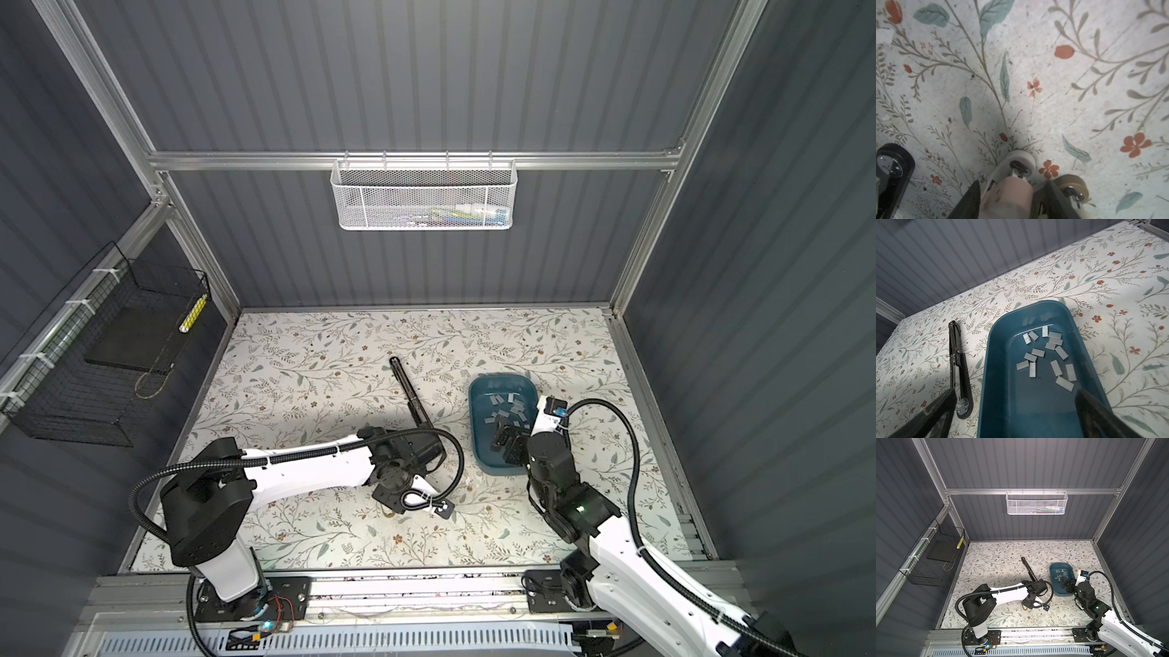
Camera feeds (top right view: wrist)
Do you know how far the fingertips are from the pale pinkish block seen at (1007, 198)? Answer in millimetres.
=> 20 millimetres
